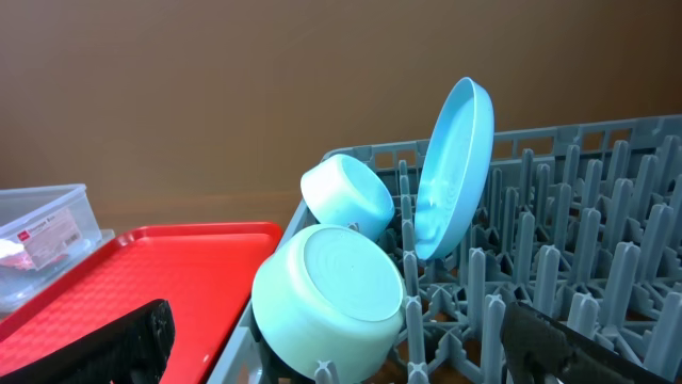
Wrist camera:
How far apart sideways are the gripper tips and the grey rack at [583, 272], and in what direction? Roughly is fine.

right 227 mm

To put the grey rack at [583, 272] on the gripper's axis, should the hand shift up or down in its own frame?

down

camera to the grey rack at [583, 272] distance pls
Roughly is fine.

318 mm

